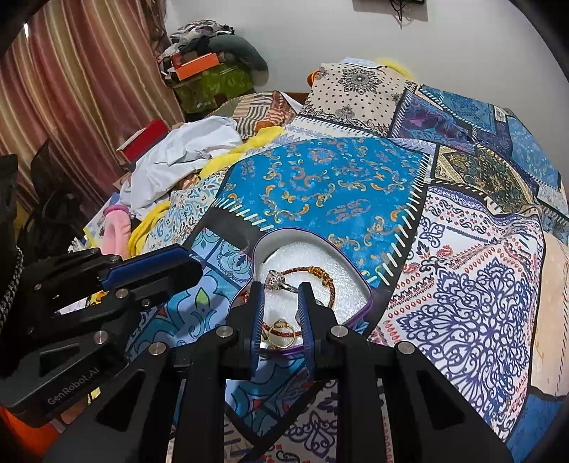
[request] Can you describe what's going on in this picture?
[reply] A black gripper reaches toward a small white container with a purple rim that holds jewelry, set on a patterned patchwork cover with clothes and other items piled in the background.
[request] Say whether the heart-shaped purple-rimmed jewelry box at 356,281 is located less than 300 millimetres from the camera that shot this.
[reply] Yes.
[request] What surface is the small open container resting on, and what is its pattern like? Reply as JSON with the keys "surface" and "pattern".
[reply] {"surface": "patchwork fabric cover", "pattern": "blue, white, black and tan printed patches"}
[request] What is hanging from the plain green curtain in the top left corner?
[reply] The curtain in the top left corner is not green but reddish-brown with stripes, and nothing can be seen hanging from it.
[request] What distance separates the red box at 141,141 from the camera? Use a full sentence.
[reply] The camera is separated from the red box at 141,141 by 883 millimetres.
[request] Distance of the bed at 320,185 from the lens? Tell me briefly.
[reply] The depth of the bed at 320,185 is 237 millimetres.
